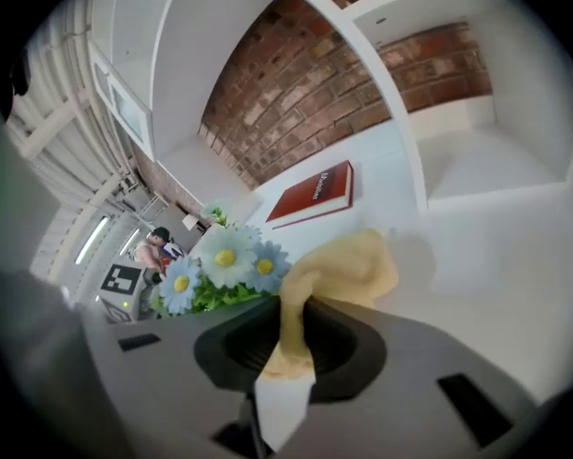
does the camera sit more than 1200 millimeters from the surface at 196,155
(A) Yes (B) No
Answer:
B
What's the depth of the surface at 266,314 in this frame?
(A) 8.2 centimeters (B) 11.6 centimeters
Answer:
A
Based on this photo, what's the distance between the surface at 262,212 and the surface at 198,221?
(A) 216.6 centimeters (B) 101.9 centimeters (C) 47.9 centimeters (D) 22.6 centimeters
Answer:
A
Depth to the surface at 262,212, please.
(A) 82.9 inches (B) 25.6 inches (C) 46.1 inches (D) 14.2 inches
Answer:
B
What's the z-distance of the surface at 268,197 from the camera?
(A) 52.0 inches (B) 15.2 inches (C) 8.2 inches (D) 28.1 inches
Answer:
D
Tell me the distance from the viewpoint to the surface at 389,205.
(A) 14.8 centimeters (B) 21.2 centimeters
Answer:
B
